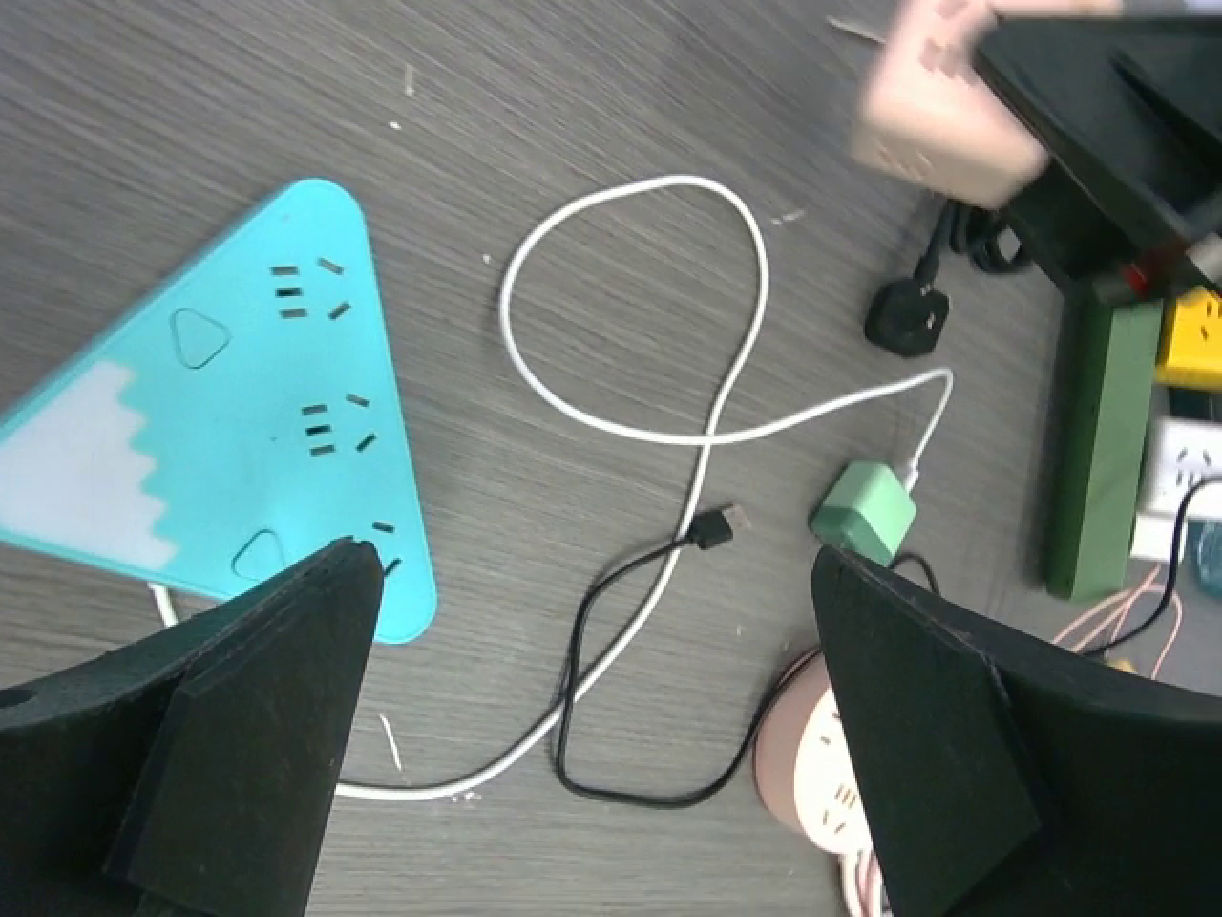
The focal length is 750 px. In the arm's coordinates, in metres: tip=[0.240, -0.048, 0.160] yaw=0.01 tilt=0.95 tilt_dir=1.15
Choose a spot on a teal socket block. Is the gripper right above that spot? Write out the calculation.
Teal socket block: pixel (867, 511)
Where the gripper would land: (420, 503)
Offset right in the picture ≈ 0.223 m
Offset up in the picture ≈ -0.015 m
Picture right, in the arm's axes = (cos(yaw), sin(yaw)) = (cos(0.01), sin(0.01)) = (1.000, 0.010)
Picture up, in the arm's axes = (-sin(yaw), cos(yaw)) = (-0.010, 1.000)
Move = offset right × picture right + offset up × picture up = 0.223 × (1.000, 0.010) + (-0.015) × (-0.010, 1.000) = (0.223, -0.013) m
Target = tip + move = (0.240, -0.048) + (0.223, -0.013) = (0.463, -0.061) m
Length of the move = √(0.223² + (-0.013)²) = 0.223 m
Lined up (within 0.02 m)? 0.223 ≥ 0.02, so no
